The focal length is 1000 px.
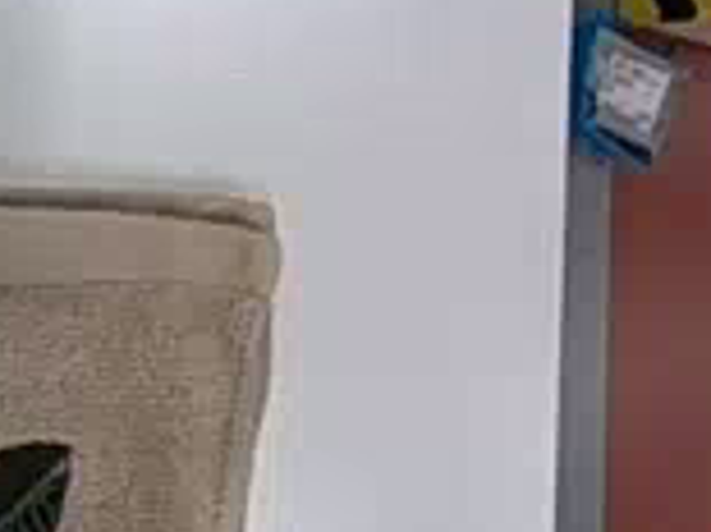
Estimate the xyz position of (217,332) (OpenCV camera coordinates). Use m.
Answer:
(-0.034, 0.016, 0.259)

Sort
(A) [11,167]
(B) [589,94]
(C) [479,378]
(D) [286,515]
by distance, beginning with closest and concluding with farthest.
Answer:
(A) [11,167] → (D) [286,515] → (C) [479,378] → (B) [589,94]

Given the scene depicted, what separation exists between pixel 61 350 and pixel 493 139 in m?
0.182

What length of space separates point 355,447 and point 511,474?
9.1 centimetres

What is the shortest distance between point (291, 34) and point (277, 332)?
86mm

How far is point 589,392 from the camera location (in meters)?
2.149

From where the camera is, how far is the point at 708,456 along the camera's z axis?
265.7cm

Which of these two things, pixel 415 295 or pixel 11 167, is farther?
pixel 415 295

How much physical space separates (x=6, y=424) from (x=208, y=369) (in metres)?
0.049

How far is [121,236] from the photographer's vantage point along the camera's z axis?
9.45 inches

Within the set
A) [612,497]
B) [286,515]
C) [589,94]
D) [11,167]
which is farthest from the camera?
[612,497]

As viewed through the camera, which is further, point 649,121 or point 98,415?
point 649,121

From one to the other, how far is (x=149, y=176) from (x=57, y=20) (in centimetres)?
4.4

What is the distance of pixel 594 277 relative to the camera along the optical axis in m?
2.118

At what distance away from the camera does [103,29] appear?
24.2 centimetres

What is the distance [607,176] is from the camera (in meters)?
2.130

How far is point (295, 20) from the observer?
0.285 meters

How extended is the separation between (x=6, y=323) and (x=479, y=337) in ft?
0.597

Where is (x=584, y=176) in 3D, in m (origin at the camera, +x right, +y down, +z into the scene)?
(0.489, -0.190, 2.064)

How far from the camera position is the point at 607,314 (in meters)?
2.180

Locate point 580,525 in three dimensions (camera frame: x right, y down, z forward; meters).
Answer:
(0.495, 0.565, 2.175)

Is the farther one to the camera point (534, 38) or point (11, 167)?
point (534, 38)

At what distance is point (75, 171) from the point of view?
0.790 feet
